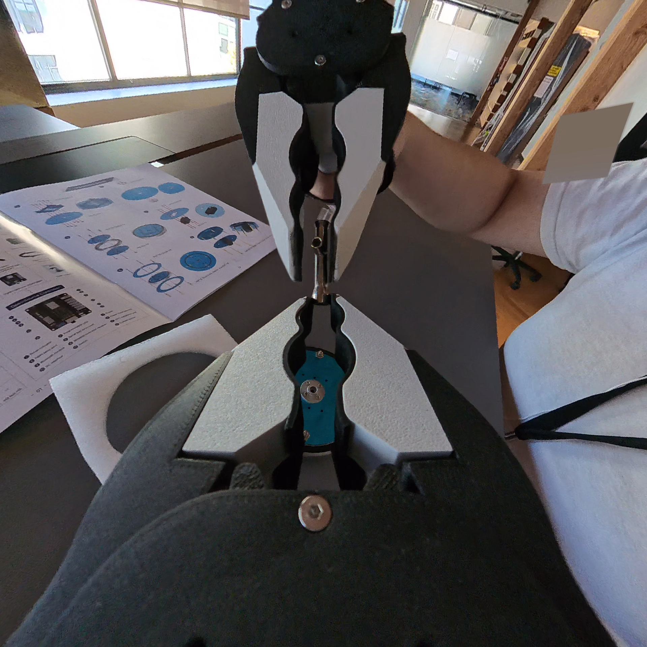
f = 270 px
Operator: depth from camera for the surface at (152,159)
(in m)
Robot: 0.462 metres.
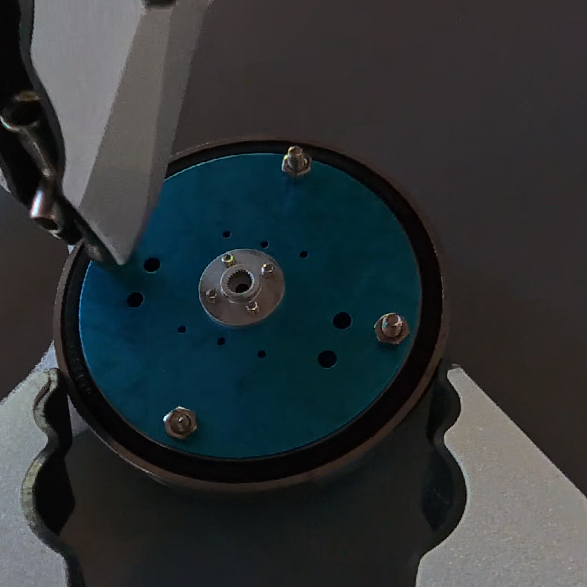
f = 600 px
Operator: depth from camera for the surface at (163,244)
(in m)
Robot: 0.149 metres.
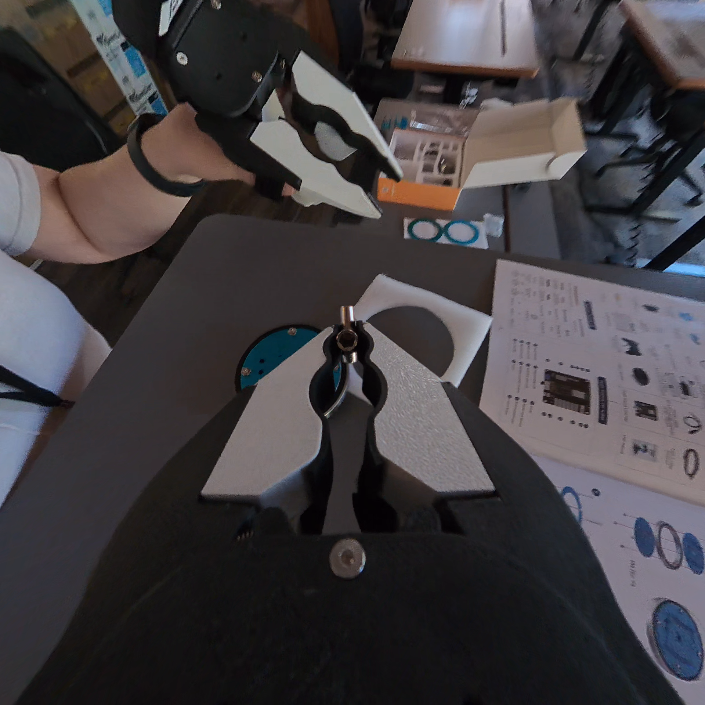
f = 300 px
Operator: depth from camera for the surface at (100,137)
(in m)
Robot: 1.505 metres.
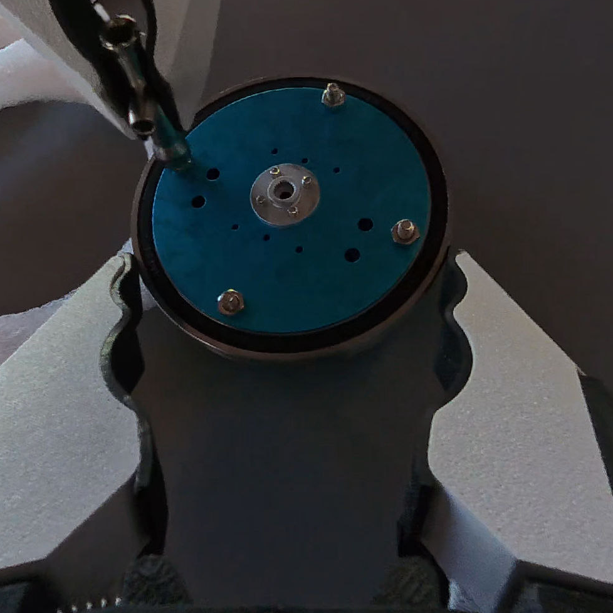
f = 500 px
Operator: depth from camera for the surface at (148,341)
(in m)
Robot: 0.162 metres.
